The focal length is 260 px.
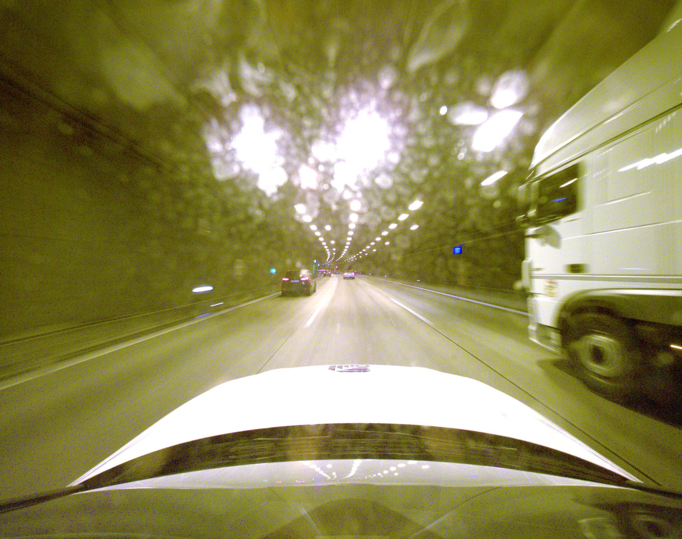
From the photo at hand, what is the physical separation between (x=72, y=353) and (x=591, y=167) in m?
8.90

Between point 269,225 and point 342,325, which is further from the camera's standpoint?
point 269,225

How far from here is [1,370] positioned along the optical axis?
13.0 ft

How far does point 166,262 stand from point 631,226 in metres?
11.2

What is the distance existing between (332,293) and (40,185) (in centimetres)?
1291

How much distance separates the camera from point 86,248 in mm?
6209

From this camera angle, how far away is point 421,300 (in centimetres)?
1233

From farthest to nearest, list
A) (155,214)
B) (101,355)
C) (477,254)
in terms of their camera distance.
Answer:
1. (477,254)
2. (155,214)
3. (101,355)

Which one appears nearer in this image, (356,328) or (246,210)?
(356,328)

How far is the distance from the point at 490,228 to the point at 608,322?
14848 mm

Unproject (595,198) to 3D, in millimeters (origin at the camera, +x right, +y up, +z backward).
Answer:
(2949, 805, -3009)

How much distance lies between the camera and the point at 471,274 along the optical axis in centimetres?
1996

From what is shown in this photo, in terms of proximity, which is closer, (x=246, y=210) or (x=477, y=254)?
(x=246, y=210)

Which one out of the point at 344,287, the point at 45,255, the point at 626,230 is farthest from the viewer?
the point at 344,287

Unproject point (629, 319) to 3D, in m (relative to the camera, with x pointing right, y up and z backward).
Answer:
(3.15, -0.56, -2.83)

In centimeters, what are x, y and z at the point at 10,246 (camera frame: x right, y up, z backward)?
(-628, 39, -478)

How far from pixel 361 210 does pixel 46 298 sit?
509 inches

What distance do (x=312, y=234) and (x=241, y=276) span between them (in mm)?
10622

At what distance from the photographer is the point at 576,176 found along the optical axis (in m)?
3.10

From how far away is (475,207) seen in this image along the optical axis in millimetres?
14008

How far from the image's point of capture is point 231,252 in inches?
551

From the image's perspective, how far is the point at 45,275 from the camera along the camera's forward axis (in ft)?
17.5

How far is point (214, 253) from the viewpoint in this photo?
40.4ft
